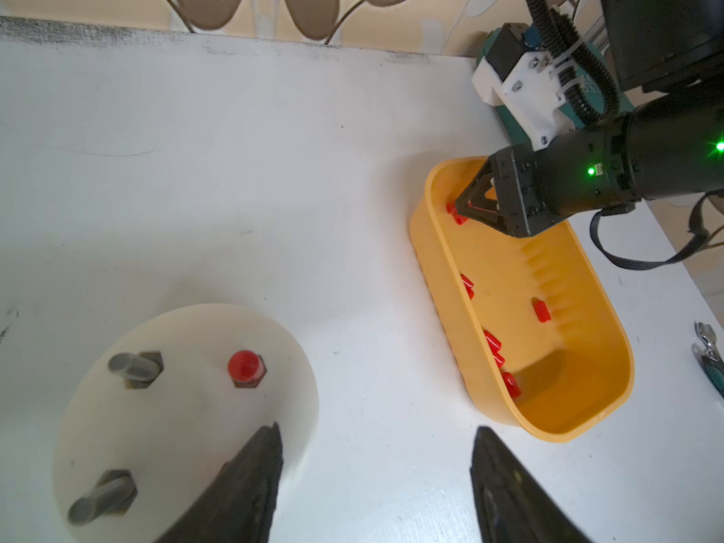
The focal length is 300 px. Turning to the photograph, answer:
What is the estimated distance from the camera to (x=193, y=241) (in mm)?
263

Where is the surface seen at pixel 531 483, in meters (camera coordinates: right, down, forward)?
(0.040, 0.046, 0.069)

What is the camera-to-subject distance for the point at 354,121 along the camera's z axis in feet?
1.189

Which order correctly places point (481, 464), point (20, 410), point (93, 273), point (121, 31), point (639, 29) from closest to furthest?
point (481, 464), point (639, 29), point (20, 410), point (93, 273), point (121, 31)

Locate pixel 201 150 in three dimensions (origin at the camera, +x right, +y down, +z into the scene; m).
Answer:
(-0.150, -0.106, 0.293)

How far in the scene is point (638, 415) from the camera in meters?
0.330

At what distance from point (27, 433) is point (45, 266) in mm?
104

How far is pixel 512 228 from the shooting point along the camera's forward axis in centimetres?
25.1

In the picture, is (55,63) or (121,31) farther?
(121,31)

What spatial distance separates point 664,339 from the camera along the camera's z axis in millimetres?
385

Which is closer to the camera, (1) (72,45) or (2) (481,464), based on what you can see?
(2) (481,464)

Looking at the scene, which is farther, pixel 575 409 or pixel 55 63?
pixel 55 63

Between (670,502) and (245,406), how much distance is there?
449 millimetres

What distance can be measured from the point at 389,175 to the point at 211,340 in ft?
0.862

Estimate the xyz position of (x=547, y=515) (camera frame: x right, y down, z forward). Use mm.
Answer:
(38, 47, 60)

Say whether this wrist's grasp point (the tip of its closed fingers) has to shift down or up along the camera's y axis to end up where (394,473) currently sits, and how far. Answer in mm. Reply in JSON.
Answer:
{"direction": "down", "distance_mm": 101}

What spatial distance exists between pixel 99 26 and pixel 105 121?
4.37 inches

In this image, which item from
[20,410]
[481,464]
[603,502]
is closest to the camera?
[481,464]

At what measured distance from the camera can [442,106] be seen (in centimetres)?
41.9

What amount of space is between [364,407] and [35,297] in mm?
246

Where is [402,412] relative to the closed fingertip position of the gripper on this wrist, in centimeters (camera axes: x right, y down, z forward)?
(3.0, 6.3, 16.5)

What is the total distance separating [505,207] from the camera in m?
0.251

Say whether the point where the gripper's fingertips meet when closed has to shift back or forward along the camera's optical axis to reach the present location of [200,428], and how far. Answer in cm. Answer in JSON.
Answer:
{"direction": "forward", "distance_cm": 3.0}

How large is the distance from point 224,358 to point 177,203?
18.4 cm

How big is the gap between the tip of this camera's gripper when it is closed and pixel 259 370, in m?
0.065

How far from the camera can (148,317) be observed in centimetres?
23.4

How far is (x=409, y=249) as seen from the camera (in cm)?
32.0
